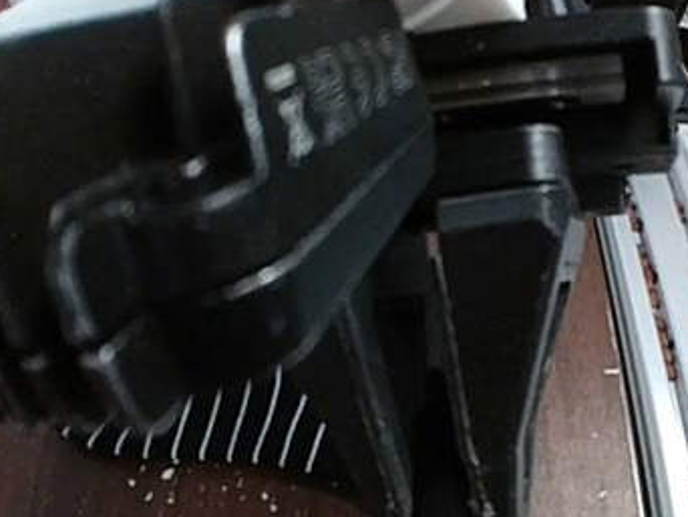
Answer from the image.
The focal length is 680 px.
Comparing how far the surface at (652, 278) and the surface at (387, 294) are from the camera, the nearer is the surface at (387, 294).
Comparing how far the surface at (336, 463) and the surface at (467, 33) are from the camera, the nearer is the surface at (467, 33).
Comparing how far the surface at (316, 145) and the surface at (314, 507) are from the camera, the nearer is the surface at (316, 145).
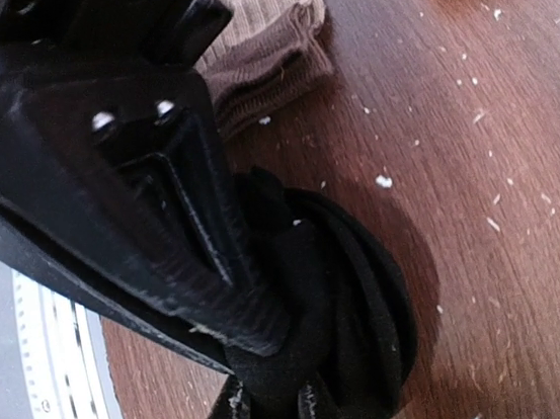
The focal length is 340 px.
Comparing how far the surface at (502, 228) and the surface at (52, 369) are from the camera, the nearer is the surface at (502, 228).
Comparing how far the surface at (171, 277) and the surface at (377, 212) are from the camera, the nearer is the surface at (171, 277).
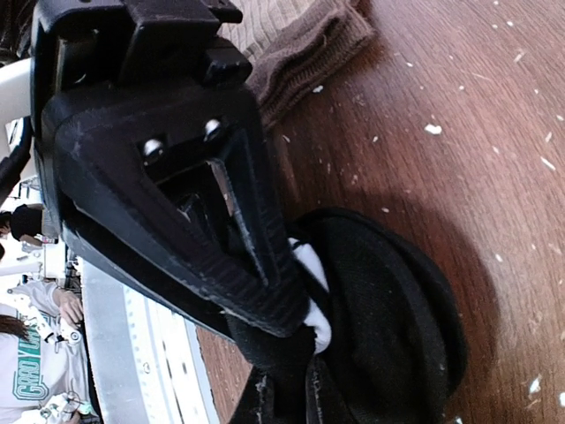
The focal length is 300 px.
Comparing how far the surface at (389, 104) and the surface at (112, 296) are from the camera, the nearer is the surface at (389, 104).
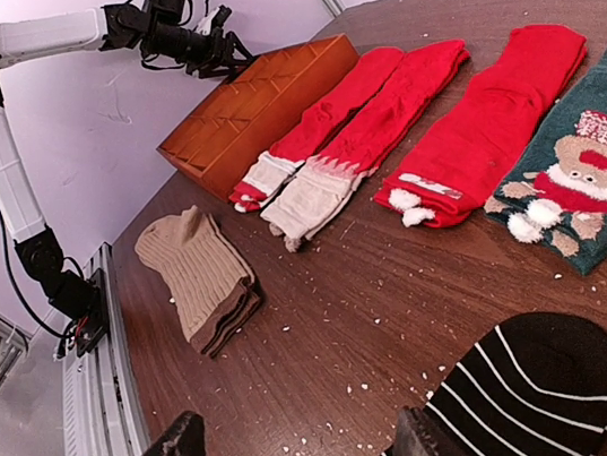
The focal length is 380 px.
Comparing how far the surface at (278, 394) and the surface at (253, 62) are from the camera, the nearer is the surface at (278, 394).
